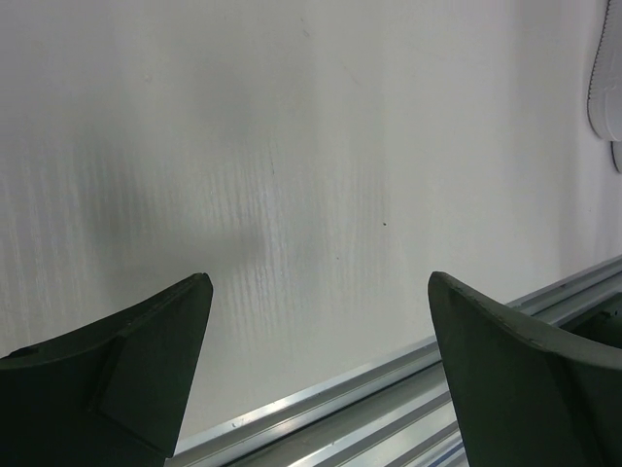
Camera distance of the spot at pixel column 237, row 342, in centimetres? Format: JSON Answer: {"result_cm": 19.1}
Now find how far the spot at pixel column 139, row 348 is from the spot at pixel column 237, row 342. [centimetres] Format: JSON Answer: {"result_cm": 10.2}
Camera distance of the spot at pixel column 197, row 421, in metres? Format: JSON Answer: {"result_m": 0.183}
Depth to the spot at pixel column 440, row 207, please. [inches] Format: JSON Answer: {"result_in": 10.6}
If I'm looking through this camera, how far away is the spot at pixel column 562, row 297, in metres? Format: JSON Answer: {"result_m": 0.396}
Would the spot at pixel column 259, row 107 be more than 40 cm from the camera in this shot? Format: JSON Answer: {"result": false}
